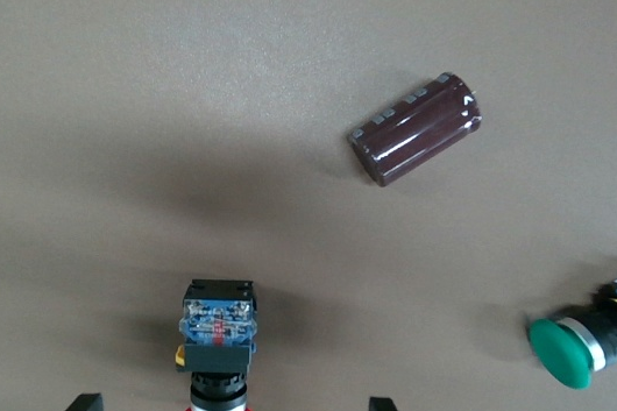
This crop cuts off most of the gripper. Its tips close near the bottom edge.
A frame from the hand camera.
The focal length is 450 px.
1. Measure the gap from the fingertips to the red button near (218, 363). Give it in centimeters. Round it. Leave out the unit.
6
